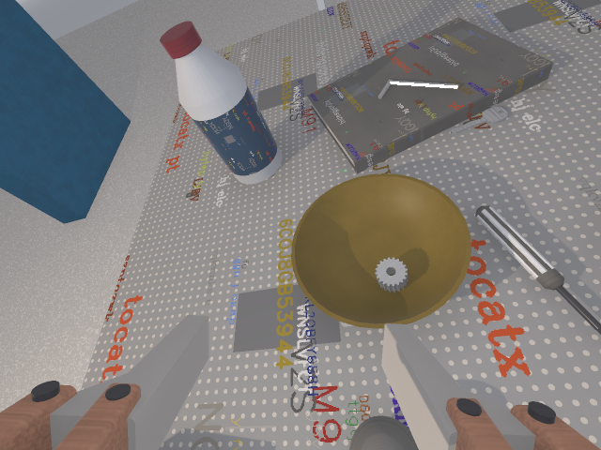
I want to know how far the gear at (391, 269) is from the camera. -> 22 centimetres
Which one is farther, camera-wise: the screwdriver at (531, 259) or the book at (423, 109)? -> the book
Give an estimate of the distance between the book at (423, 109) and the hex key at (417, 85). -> 4 centimetres
